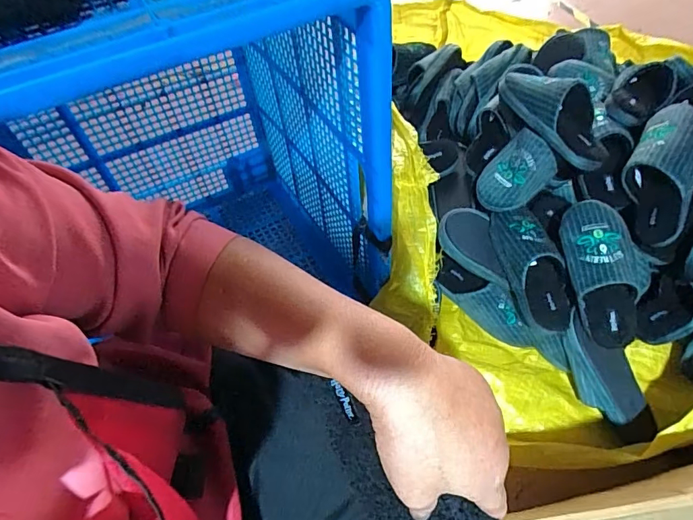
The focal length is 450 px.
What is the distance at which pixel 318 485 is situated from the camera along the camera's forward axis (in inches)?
15.50

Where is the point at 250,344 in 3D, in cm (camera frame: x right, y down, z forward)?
(-6.4, 5.7, 31.1)

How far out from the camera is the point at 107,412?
0.784 feet

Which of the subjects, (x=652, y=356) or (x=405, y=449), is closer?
(x=405, y=449)

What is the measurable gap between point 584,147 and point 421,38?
65.7 centimetres

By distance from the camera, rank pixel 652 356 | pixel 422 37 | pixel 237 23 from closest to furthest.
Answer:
pixel 237 23 → pixel 652 356 → pixel 422 37

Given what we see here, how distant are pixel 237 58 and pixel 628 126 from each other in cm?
77.1

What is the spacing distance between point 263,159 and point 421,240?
1.658ft

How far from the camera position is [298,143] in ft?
2.98

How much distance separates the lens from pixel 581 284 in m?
0.74

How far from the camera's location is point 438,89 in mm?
1081

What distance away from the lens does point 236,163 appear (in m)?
1.12

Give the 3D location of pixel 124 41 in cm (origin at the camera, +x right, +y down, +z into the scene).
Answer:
(-19.2, -18.9, 40.4)

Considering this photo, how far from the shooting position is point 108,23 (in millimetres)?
421

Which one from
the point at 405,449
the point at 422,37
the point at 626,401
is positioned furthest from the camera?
the point at 422,37

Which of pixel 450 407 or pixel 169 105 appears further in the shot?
pixel 169 105

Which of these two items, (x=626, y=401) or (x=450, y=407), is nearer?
(x=450, y=407)

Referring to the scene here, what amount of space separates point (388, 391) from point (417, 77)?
98.6 cm

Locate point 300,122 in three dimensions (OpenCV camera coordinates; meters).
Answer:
(-0.083, -0.251, 0.832)

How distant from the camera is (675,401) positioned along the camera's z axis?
2.609ft

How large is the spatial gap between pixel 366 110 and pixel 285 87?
288 millimetres

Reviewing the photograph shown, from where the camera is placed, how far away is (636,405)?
74.6cm

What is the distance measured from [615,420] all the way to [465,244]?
0.40m
